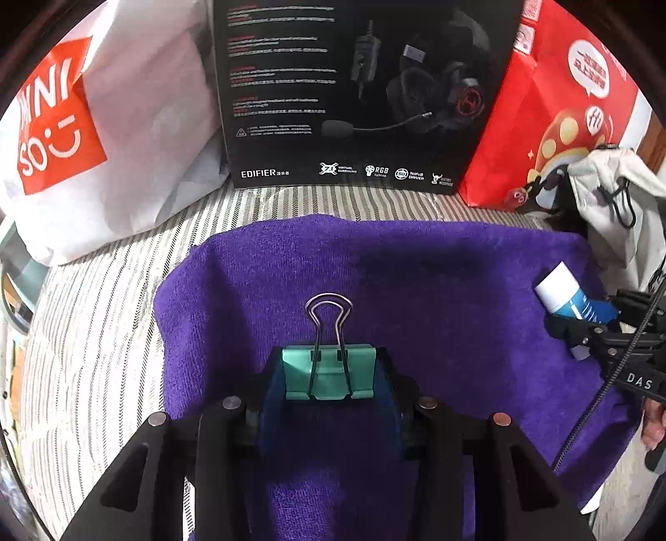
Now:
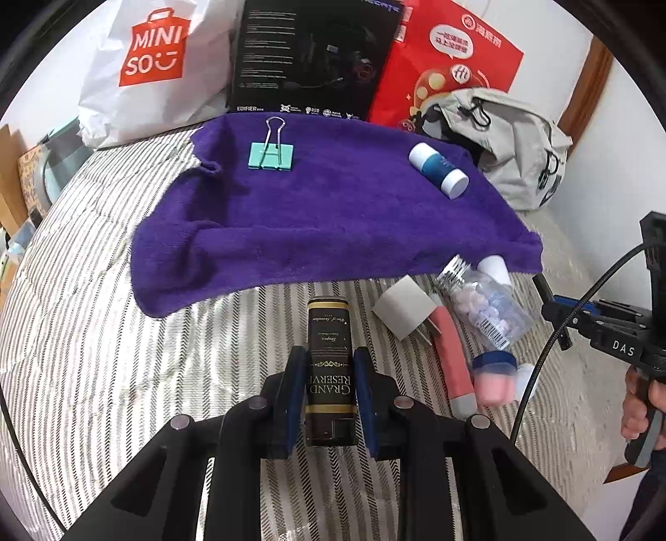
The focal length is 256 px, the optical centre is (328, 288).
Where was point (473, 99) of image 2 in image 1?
[619, 178]
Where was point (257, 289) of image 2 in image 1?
out of view
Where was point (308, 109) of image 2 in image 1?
[370, 169]
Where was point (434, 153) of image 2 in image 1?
[575, 290]
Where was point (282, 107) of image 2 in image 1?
[323, 167]
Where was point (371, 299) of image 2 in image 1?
out of view
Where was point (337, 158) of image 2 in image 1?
[444, 325]
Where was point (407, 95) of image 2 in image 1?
[530, 151]
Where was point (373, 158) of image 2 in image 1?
[493, 299]
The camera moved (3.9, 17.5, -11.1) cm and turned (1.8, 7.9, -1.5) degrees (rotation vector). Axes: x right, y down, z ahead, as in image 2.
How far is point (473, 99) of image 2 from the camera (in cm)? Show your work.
Match in image 1: (619, 178)
Lens distortion: too large to triangulate
Estimated depth: about 23.6 cm
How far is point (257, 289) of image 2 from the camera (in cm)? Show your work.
Match in image 1: out of view, so can't triangulate
Estimated depth: about 15.7 cm
